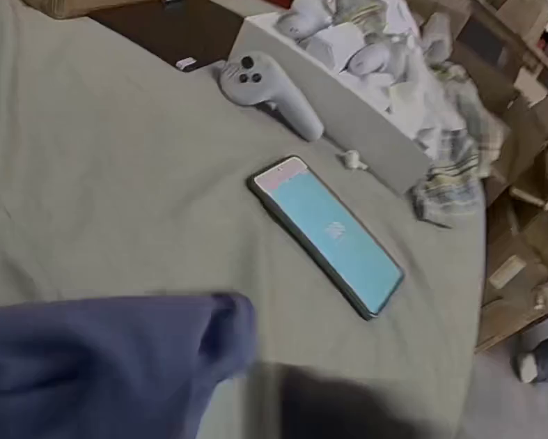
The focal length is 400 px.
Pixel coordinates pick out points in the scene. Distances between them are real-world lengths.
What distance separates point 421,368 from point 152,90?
0.366m

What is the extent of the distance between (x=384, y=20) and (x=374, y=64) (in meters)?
0.324

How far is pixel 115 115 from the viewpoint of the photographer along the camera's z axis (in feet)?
1.062

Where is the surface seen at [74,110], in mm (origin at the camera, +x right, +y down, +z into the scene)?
(-167, -96, 301)

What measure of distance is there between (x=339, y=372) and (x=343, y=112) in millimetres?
296

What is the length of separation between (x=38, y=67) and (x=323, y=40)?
329 mm

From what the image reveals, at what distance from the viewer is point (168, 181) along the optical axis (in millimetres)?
307

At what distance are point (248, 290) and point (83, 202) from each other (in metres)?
0.133

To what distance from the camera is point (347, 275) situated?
1.127 ft

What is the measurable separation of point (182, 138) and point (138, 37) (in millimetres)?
187

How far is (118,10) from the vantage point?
45.7cm

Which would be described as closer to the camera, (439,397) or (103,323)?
(103,323)

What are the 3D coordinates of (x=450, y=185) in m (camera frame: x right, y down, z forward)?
(0.246, -0.042, 0.524)

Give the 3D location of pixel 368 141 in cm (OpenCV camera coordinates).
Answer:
(11.6, -8.9, 47.1)

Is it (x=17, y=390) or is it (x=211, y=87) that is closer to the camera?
(x=17, y=390)

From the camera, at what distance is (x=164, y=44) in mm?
446

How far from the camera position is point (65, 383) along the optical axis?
0.489 feet

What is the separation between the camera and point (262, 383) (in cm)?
24.6

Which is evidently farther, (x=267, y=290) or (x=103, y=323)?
(x=267, y=290)

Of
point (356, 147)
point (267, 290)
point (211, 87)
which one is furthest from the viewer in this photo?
point (356, 147)

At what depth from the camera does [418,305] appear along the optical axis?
0.381 m

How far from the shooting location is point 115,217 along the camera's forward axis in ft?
0.847

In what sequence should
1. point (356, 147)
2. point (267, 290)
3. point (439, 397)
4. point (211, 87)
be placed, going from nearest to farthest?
1. point (267, 290)
2. point (439, 397)
3. point (211, 87)
4. point (356, 147)
